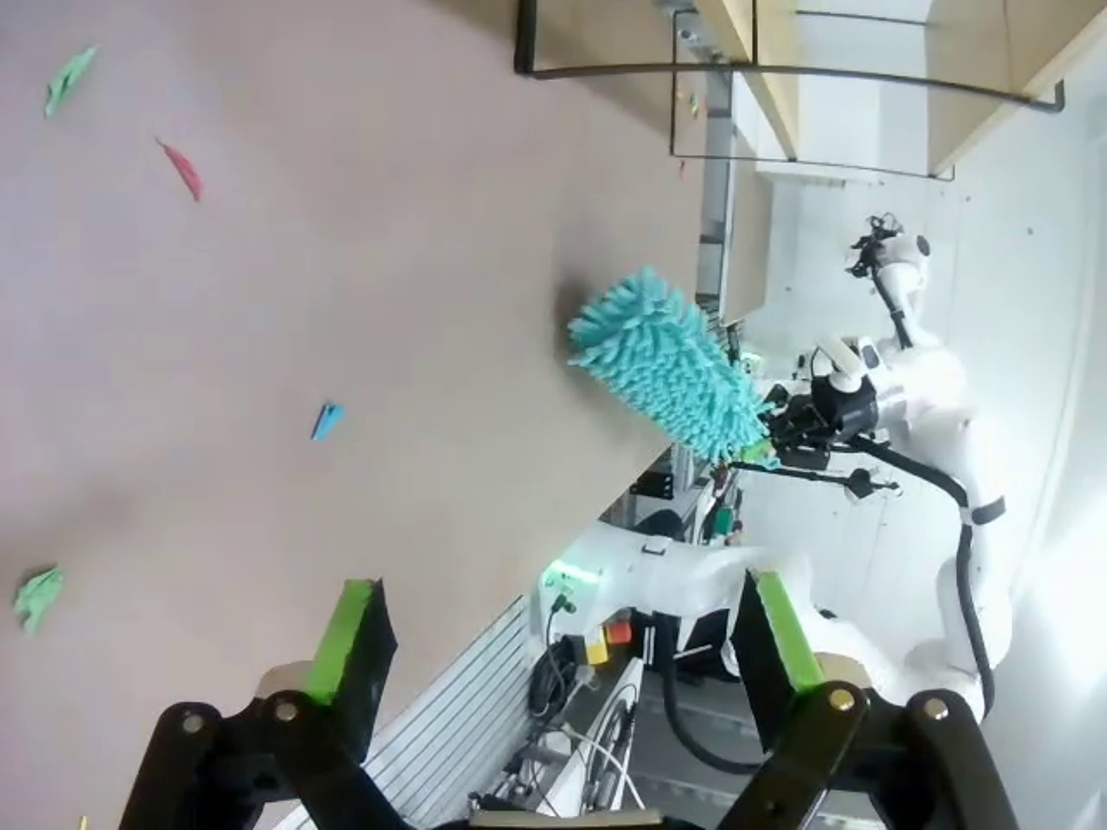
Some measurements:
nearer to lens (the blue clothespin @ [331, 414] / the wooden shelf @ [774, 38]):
blue clothespin
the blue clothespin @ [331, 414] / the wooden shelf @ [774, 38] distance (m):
0.43
